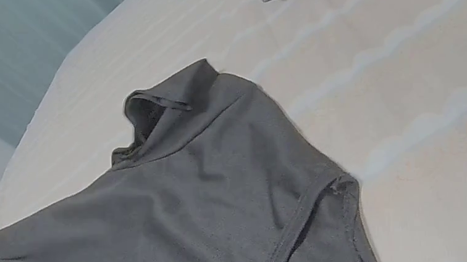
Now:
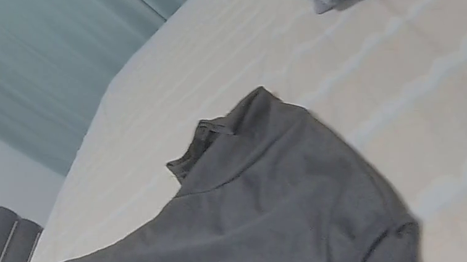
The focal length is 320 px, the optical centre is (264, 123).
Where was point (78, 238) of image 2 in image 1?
[23, 209]
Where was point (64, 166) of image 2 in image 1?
[16, 138]
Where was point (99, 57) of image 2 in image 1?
[59, 30]
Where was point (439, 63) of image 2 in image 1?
[362, 56]
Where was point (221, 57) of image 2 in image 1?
[171, 37]
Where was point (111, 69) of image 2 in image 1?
[70, 43]
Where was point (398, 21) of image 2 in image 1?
[333, 14]
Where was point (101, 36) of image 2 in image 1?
[63, 8]
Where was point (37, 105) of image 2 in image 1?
out of view
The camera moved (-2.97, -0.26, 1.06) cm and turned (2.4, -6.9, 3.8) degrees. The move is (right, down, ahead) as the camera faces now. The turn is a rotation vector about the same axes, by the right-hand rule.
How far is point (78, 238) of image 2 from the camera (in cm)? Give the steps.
Same point in image 1: (23, 209)
Lens distortion: too large to triangulate
Depth by eye ~ 54.5 cm
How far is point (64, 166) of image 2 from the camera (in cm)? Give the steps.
Same point in image 1: (16, 138)
Lens distortion: too large to triangulate
Depth by eye ~ 224.9 cm
